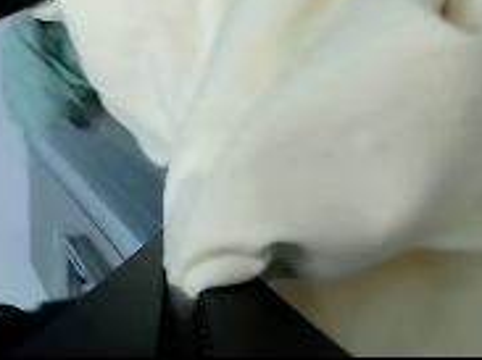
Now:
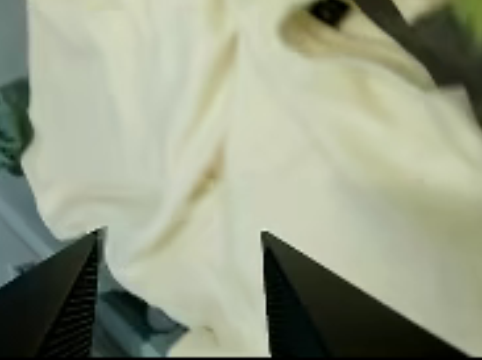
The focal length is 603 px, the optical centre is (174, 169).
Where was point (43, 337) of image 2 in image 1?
on the gripper
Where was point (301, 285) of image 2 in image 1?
on the gripper
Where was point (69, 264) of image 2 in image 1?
on the gripper
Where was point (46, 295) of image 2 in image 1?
on the gripper
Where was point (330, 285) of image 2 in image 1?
on the gripper
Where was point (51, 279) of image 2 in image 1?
on the gripper
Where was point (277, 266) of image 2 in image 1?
on the gripper
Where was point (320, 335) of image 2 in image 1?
on the gripper
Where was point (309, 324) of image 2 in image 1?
on the gripper
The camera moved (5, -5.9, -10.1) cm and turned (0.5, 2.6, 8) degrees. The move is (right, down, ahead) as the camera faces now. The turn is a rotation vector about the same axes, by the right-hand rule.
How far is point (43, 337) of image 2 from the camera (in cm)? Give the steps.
In image 1: it moves with the camera, so can't triangulate
Estimated depth ≈ 10.7 cm
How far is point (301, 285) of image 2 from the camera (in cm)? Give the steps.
In image 1: it moves with the camera, so can't triangulate
Estimated depth ≈ 12.9 cm
